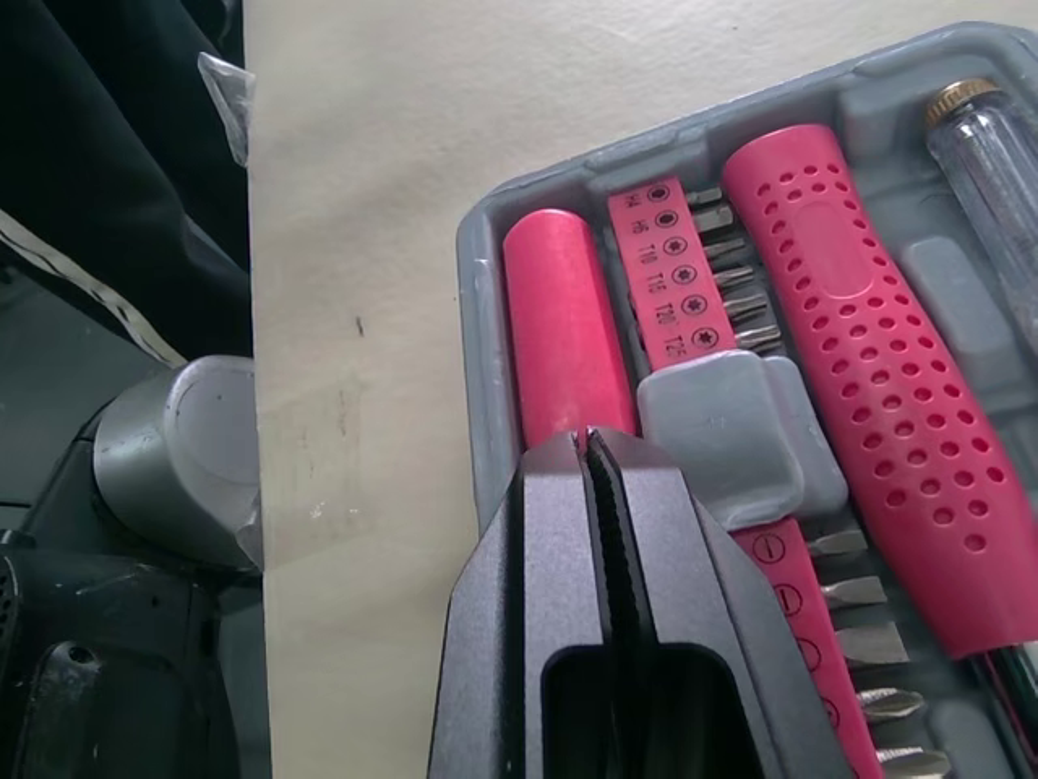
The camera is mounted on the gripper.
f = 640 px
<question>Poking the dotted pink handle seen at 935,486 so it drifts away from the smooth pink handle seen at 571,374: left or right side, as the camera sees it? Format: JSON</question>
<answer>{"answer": "left"}</answer>
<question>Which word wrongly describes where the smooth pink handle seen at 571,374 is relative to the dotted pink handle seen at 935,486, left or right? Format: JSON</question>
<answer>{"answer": "right"}</answer>
